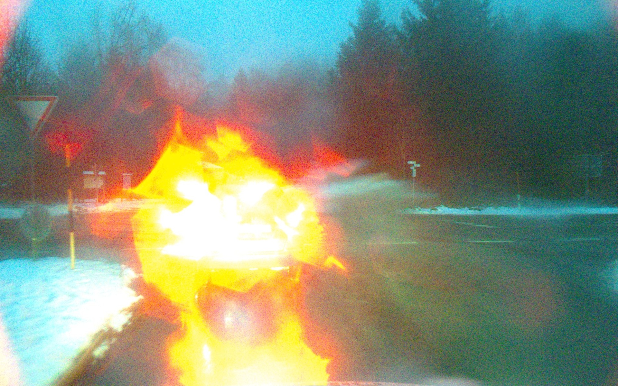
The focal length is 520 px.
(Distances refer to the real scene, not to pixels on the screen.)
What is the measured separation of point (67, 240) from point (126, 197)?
3674 centimetres

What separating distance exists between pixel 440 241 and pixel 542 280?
5277 millimetres

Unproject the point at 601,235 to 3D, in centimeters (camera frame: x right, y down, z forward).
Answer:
(874, 132, 1579)

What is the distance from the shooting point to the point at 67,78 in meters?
8.95

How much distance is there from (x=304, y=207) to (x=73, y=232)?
12.0ft

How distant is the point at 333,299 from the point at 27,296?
3.78 m

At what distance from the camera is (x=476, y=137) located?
1705 inches

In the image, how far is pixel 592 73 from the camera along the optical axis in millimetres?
36509

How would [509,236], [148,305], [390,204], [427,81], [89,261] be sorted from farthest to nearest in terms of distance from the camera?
[427,81] > [390,204] > [509,236] > [89,261] > [148,305]

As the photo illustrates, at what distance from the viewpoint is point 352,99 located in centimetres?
4722

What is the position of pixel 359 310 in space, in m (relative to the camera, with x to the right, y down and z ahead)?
(0.58, 1.45, 6.56)

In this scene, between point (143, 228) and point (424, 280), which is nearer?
point (424, 280)

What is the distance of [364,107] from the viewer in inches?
1754

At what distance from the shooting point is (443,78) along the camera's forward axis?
45072 mm

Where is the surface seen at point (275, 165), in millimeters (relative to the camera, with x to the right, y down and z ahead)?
(-575, -345, 7718)

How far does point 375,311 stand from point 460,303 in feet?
4.31

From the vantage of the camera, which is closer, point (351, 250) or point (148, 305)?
point (148, 305)

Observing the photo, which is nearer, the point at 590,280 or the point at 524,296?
the point at 524,296

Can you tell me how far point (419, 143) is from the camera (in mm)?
43872

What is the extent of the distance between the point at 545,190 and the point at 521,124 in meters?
6.20

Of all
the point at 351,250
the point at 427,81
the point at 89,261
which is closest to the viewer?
the point at 89,261

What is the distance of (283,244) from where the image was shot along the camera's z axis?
7811 mm

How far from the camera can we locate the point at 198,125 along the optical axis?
154 ft
